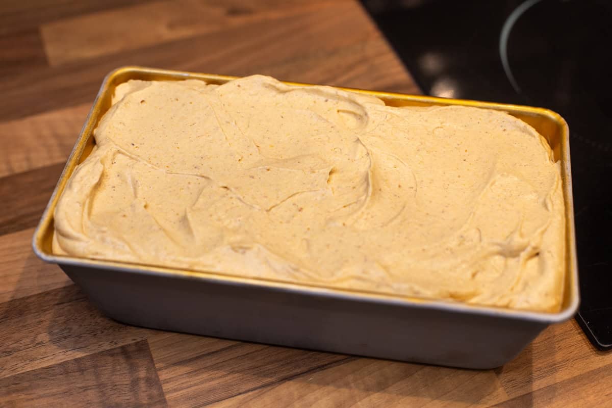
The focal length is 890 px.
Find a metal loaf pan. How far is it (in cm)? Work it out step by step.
Position in the image: (311, 301)
Opposite edges: (36, 250), (576, 305)
Span in the image = sqrt((576 - 36)**2 + (305 - 250)**2) = 543 px
Physical span ~ 23.3 cm
Distance from the camera = focal length * physical span / span in the image = 890 * 23.3 / 543 = 38.2 cm
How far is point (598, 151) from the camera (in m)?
0.485
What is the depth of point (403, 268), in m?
0.376
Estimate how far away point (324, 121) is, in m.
0.428
